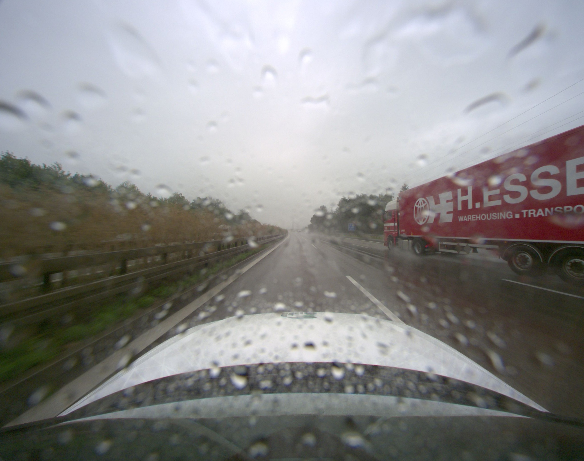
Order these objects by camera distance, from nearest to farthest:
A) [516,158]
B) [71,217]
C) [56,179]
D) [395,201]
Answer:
[71,217], [516,158], [395,201], [56,179]

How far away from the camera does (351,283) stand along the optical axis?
21.1 feet

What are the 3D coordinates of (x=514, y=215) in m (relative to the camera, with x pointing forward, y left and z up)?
(7.00, -7.01, 0.43)

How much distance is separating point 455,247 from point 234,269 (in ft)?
31.1

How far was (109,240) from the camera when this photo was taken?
4627 mm

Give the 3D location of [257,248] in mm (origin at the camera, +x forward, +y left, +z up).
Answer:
(15281, 2706, -1330)

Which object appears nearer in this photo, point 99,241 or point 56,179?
point 99,241

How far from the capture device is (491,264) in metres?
7.94

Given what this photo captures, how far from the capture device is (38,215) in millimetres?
3400

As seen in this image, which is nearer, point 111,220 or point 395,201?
point 111,220

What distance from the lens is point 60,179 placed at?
30297mm

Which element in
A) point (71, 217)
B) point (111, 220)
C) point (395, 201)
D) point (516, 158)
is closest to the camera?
point (71, 217)

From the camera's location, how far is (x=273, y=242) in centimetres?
2642

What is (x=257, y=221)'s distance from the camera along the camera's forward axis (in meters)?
23.9

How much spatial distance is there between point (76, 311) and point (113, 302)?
6.71 feet

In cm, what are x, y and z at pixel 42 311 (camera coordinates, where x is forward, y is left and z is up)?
(267, 310, -100)

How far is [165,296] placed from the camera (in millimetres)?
4803

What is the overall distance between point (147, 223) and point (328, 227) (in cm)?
5951

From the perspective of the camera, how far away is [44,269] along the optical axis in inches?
112

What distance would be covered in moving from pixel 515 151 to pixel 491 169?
0.91 metres

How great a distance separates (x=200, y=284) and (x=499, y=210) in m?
10.1

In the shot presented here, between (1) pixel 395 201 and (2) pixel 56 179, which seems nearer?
(1) pixel 395 201

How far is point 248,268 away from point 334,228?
55846 millimetres
